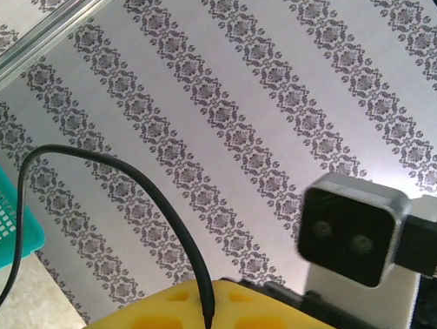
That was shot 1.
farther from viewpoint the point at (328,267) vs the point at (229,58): point at (229,58)
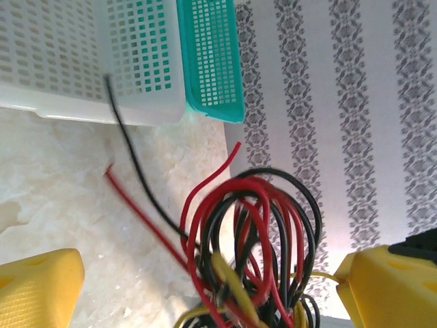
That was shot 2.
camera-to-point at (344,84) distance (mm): 694
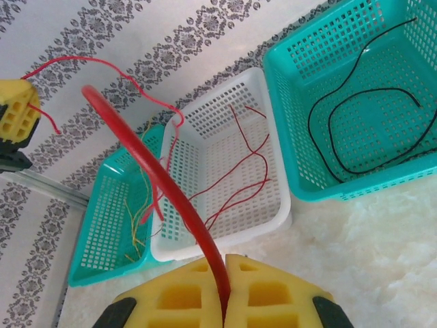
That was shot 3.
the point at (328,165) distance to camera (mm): 447
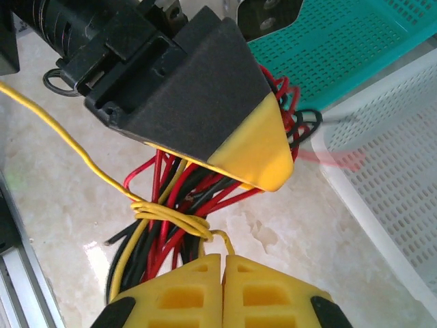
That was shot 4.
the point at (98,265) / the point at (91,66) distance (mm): 327
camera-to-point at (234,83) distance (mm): 95
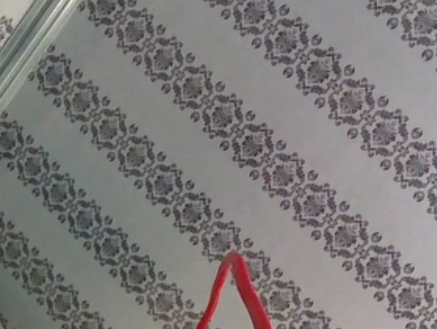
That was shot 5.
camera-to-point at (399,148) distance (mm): 656
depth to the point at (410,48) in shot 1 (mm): 695
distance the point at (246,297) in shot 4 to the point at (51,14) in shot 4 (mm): 163
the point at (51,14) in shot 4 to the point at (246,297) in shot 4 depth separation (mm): 69
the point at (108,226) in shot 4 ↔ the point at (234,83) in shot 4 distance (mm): 342
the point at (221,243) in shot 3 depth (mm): 380
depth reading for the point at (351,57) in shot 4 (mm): 442
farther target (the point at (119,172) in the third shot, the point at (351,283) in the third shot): point at (119,172) in the third shot
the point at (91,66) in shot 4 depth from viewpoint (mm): 106
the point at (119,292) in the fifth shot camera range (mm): 805
